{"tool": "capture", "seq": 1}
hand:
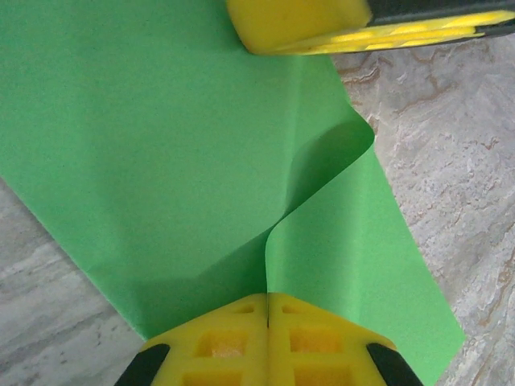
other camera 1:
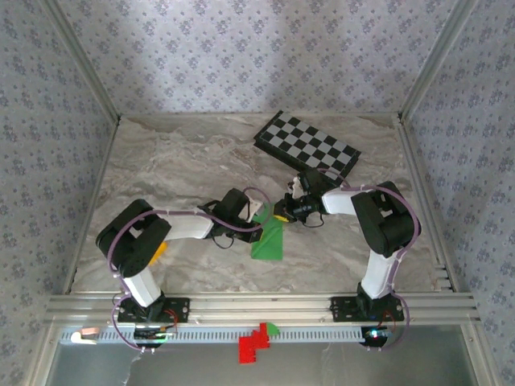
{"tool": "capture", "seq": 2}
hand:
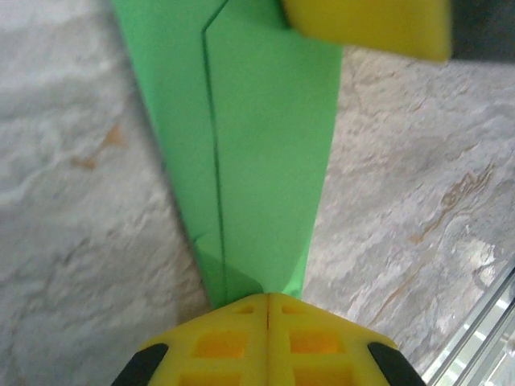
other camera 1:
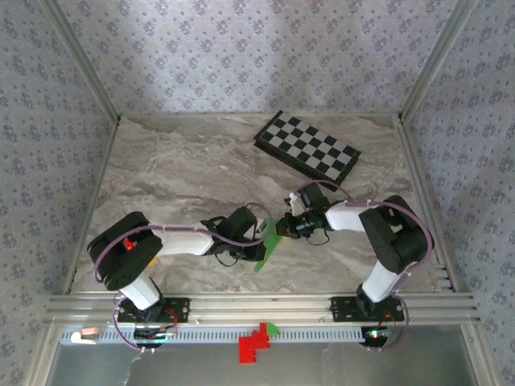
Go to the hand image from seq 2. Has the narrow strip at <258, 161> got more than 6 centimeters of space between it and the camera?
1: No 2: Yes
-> 2
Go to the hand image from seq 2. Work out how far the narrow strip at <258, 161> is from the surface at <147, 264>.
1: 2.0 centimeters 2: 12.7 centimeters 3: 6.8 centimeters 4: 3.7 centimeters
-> 4
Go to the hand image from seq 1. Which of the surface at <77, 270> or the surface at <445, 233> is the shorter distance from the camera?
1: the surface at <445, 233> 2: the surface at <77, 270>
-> 2
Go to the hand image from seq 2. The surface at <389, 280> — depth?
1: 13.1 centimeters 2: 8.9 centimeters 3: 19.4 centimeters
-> 1
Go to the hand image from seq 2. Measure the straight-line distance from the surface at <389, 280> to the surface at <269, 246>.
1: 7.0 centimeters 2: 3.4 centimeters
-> 1
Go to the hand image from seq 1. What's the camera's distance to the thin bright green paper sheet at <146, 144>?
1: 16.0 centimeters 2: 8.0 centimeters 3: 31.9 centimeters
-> 2
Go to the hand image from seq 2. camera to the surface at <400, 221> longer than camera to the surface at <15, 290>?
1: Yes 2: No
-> 1
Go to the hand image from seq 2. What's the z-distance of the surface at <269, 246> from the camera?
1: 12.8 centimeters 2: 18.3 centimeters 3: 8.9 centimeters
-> 3
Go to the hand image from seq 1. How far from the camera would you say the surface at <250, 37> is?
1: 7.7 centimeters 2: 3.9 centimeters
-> 1
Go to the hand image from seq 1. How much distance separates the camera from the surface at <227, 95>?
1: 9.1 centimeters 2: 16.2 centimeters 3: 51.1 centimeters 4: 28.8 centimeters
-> 1
